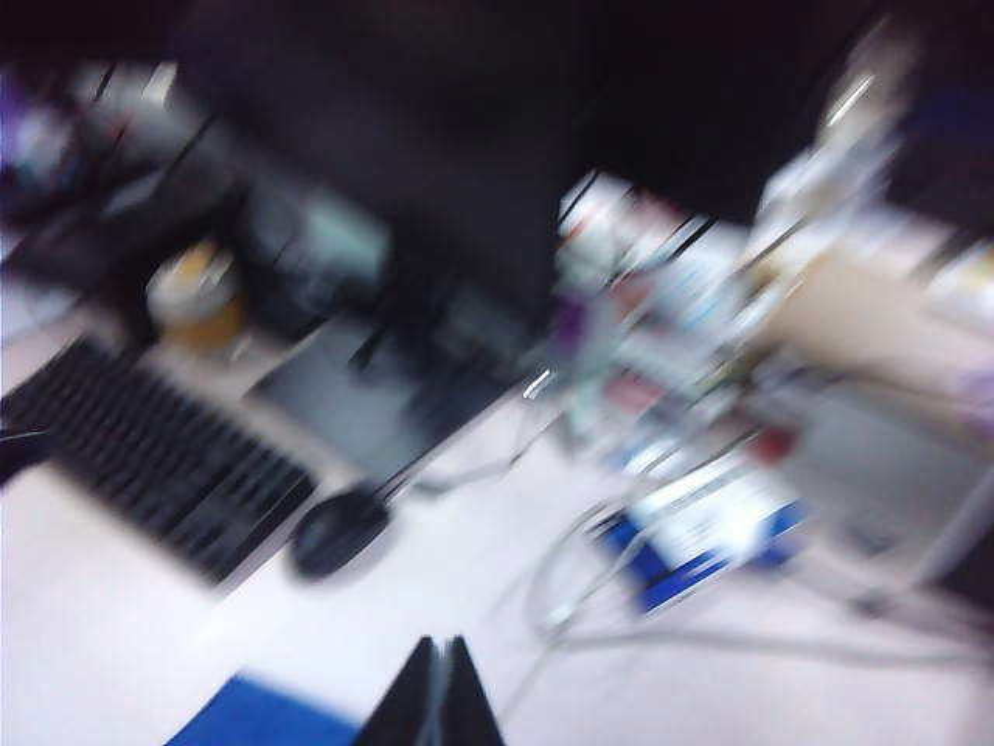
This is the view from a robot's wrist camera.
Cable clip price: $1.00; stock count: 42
1. Planning a pinch grasp on the mouse near (337, 530): how wide is it?
6.1 centimeters.
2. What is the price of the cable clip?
The cable clip costs $1.00.
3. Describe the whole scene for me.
This is a blurry, tilted view of a cluttered pale desk, with a black keyboard and a dark computer mouse on the left. A dark screen-like shape stands at the back, and a jumble of colourful items, cables and a blue and white object are on the right. The dark tips of the gripper show at the bottom edge.
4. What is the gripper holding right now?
Nothing that can be seen
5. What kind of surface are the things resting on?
They are on a pale, whitish desk or tabletop.
